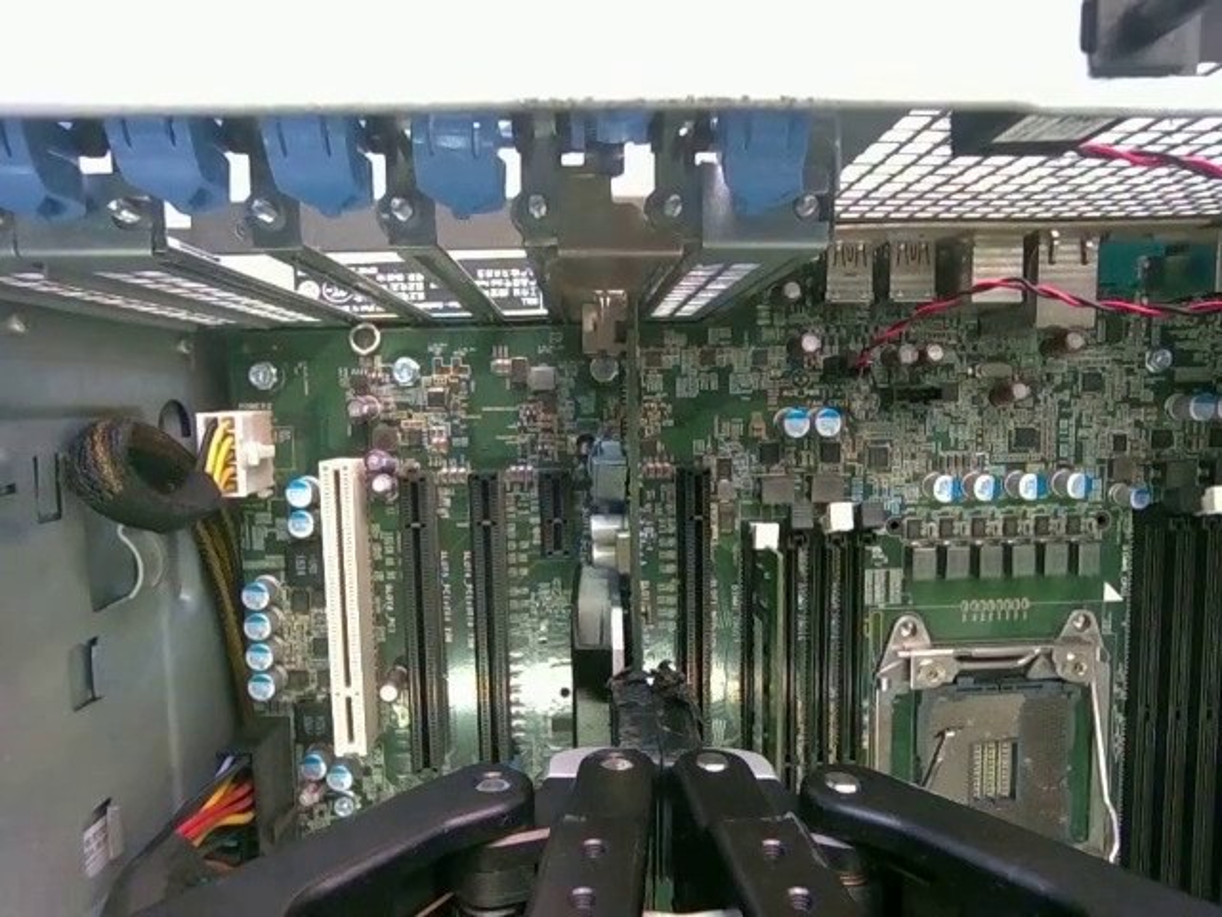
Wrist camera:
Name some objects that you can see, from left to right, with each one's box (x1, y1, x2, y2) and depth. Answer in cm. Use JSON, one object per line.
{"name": "blue plastic clip", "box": [105, 117, 229, 214], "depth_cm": 9.9}
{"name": "white power connector", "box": [195, 411, 275, 499], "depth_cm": 20.5}
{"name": "blue and silver capacitor", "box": [241, 575, 281, 611], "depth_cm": 21.8}
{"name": "blue and silver capacitor", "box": [244, 636, 284, 672], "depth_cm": 21.9}
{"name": "blue and silver capacitor", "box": [246, 667, 286, 703], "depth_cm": 21.9}
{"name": "blue plastic clip", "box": [260, 115, 372, 216], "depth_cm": 9.9}
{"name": "blue and silver capacitor", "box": [284, 476, 321, 510], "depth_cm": 21.6}
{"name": "blue and silver capacitor", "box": [286, 510, 319, 541], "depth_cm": 21.7}
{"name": "white PCI slot", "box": [319, 458, 378, 757], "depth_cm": 21.4}
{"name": "black PCIe slot", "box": [399, 472, 449, 770], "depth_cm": 22.6}
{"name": "blue plastic clip", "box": [411, 115, 506, 218], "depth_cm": 10.1}
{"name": "black PCIe slot", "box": [468, 474, 514, 762], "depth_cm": 22.4}
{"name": "black RAM slot", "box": [538, 470, 573, 560], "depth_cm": 22.3}
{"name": "black PCIe slot", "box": [676, 468, 714, 716], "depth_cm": 22.5}
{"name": "blue plastic clip", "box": [716, 111, 813, 216], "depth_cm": 10.1}
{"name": "blue and silver capacitor", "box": [775, 407, 811, 439], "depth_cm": 22.5}
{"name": "blue and silver capacitor", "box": [813, 407, 844, 439], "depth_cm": 22.3}
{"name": "blue and silver capacitor", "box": [1109, 483, 1153, 510], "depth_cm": 22.8}
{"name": "black RAM slot", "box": [1121, 508, 1222, 902], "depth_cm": 24.0}

